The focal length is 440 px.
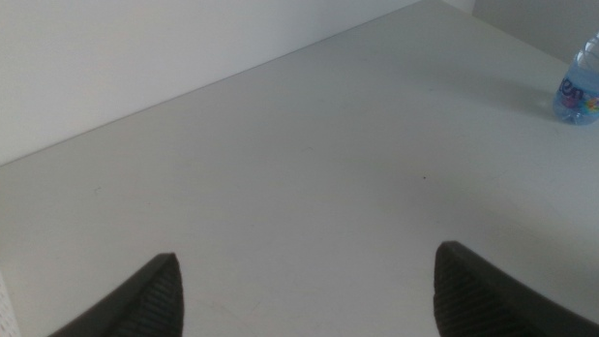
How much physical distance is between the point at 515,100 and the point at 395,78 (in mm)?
188

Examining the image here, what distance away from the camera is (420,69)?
75.8cm

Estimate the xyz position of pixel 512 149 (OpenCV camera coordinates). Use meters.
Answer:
(0.294, -0.026, 0.608)

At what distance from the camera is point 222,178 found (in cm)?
58.1

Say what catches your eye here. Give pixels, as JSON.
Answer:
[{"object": "small water bottle", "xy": [581, 81]}]

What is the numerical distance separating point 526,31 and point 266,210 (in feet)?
2.327

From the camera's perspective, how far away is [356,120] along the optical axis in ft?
2.185

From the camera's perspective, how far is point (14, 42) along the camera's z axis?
0.508 metres

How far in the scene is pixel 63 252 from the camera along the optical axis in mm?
505

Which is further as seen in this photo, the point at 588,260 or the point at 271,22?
the point at 271,22

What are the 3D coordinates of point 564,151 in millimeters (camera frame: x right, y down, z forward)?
(361, -23, 600)

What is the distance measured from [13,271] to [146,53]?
0.319 m

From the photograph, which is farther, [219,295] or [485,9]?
[485,9]

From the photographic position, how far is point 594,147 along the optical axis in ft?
1.980

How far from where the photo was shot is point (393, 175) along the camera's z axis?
58.1 centimetres

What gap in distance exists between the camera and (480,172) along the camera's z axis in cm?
57.9

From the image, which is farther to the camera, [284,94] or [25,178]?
[284,94]

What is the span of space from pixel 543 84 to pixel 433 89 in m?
0.176
